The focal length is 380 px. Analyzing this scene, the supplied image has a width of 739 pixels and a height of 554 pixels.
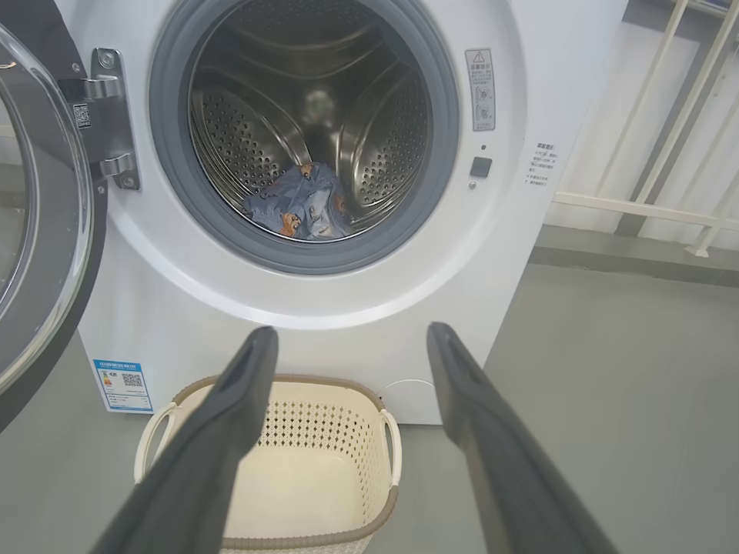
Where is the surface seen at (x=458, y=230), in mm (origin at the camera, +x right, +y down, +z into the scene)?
(109, -56, 460)

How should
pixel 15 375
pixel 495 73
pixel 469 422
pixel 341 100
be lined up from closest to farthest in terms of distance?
pixel 469 422 → pixel 15 375 → pixel 495 73 → pixel 341 100

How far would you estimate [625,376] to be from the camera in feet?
2.81

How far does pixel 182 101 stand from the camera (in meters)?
0.36

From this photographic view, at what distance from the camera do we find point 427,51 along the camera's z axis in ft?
1.15

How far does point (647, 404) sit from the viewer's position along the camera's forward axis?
2.580 feet

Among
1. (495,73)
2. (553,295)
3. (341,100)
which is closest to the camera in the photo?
(495,73)

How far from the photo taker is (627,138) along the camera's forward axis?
51.28 inches

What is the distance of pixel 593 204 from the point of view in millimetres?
1395

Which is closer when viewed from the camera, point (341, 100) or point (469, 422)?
point (469, 422)

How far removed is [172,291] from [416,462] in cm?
44.1

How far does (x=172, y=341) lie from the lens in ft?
1.62

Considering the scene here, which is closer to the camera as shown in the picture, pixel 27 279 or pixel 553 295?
pixel 27 279

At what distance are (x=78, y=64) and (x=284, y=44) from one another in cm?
38.3

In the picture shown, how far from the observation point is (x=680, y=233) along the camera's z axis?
1.54 metres

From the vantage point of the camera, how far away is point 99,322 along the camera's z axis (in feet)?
1.55

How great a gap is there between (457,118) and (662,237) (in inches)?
64.92

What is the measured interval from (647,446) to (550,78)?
2.250 ft

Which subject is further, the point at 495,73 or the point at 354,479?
the point at 354,479

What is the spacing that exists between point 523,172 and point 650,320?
3.256ft

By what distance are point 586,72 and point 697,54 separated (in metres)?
1.32

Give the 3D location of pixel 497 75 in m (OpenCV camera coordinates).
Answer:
(0.129, -0.202, 0.370)

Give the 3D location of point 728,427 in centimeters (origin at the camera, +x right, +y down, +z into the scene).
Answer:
(74.3, 31.2, 75.7)
